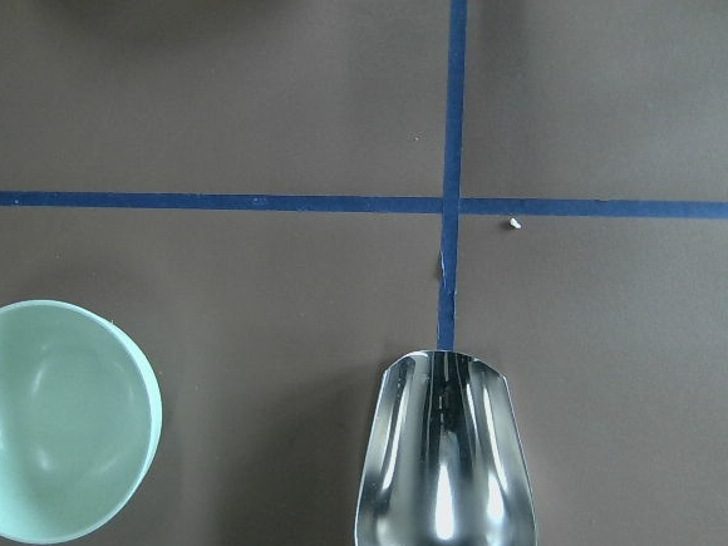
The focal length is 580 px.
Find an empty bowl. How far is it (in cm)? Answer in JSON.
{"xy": [44, 421], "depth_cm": 37.4}
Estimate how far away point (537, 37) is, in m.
0.353
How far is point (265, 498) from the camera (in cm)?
36.2
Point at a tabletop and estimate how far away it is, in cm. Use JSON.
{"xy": [240, 102], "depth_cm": 37.3}
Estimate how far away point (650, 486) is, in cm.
33.7
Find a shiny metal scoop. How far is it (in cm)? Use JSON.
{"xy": [446, 482], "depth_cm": 32.5}
